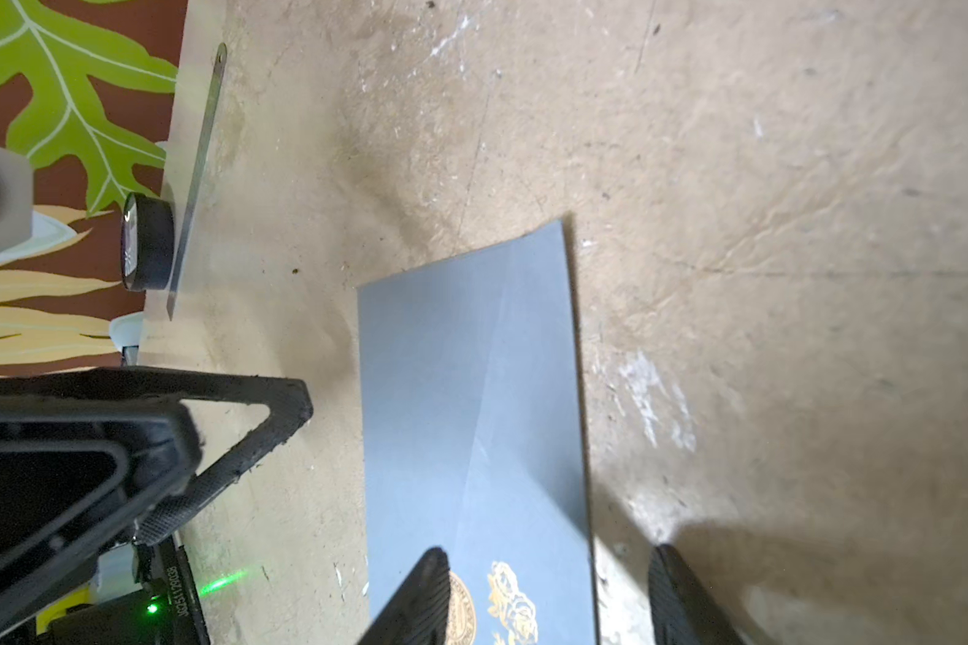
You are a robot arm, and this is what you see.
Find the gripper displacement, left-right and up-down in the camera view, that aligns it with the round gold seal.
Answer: Left by 3.0 centimeters, down by 5.2 centimeters.
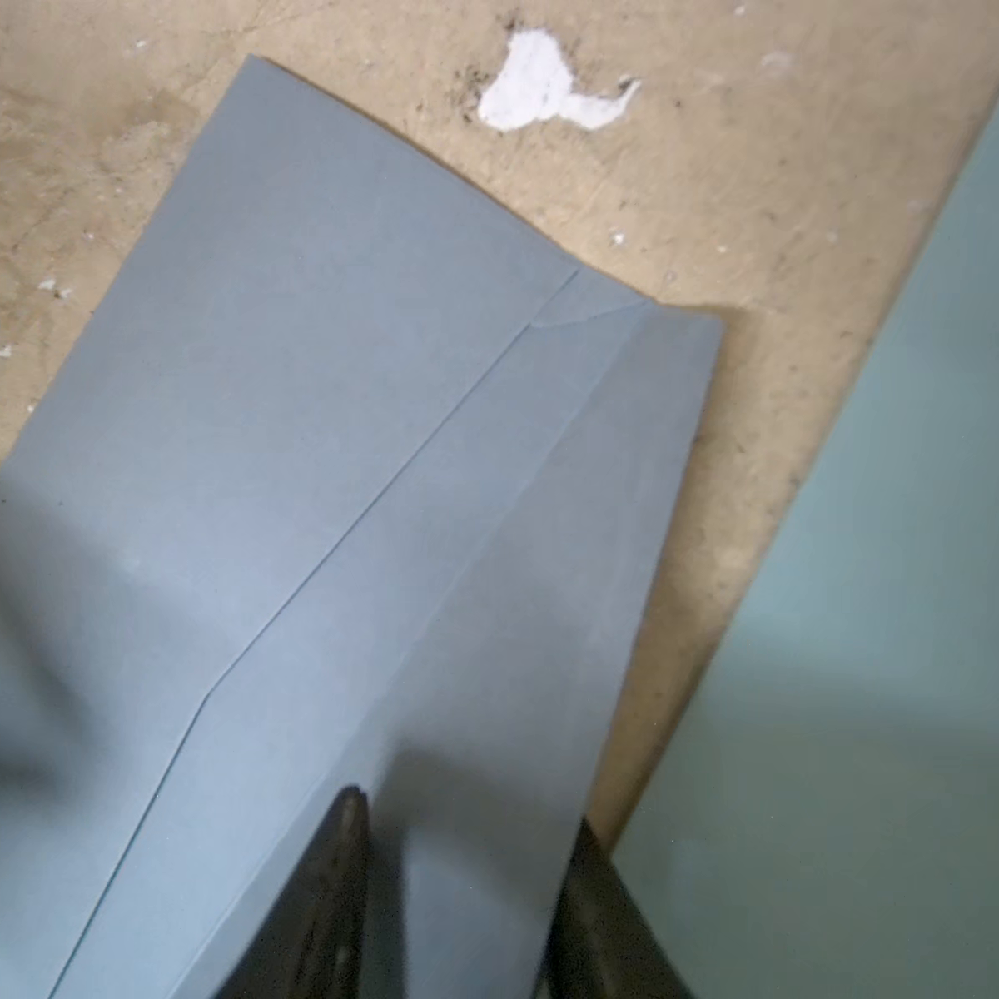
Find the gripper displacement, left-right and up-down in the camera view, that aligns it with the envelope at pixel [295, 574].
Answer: Left by 3.2 centimeters, up by 2.4 centimeters.
